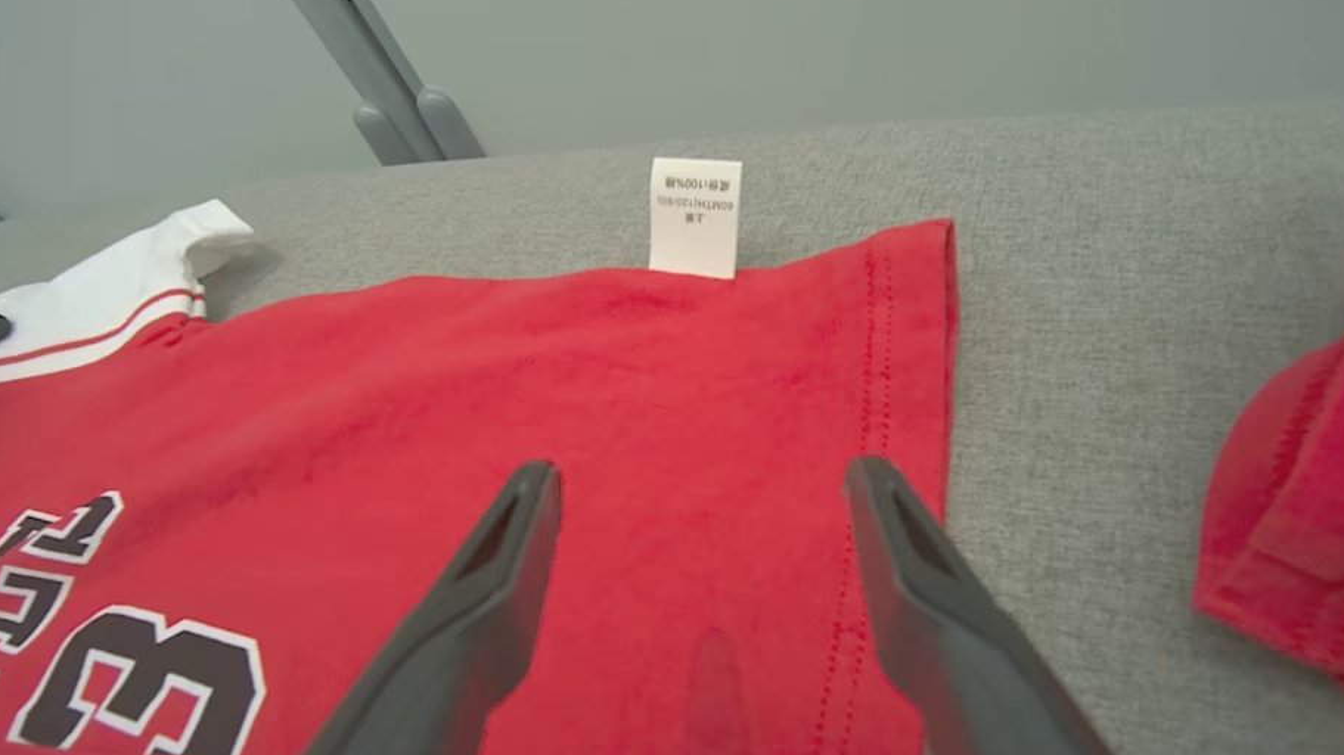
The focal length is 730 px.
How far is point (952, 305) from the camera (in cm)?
17.1
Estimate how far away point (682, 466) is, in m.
0.165
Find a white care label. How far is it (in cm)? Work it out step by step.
Location: (695, 217)
Edges: (691, 273), (697, 159)
Size in the image = sqrt((697 - 691)^2 + (273 - 159)^2) = 114 px
True size ≈ 2.9 cm
Depth = focal length * true size / size in the image = 730 * 2.9 / 114 = 18.6 cm
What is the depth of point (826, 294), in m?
0.174
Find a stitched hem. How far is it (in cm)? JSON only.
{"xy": [909, 378], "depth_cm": 15.7}
